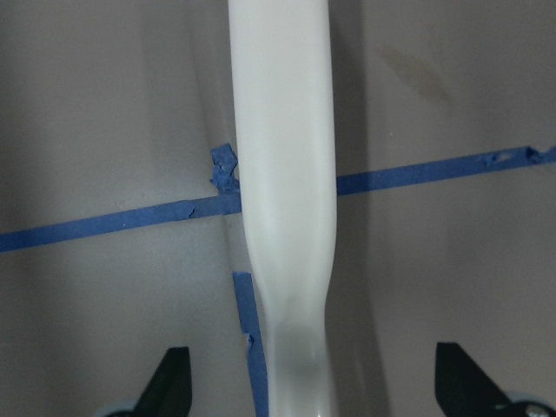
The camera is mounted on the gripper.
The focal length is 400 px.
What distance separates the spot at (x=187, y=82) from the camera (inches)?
8.3in
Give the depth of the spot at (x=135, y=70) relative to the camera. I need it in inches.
8.3in
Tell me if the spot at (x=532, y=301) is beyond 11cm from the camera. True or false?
True
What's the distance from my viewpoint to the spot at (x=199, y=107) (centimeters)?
21.0cm
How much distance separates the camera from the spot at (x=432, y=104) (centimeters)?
20.2cm
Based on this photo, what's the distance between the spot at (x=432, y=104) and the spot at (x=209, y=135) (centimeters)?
11.4cm
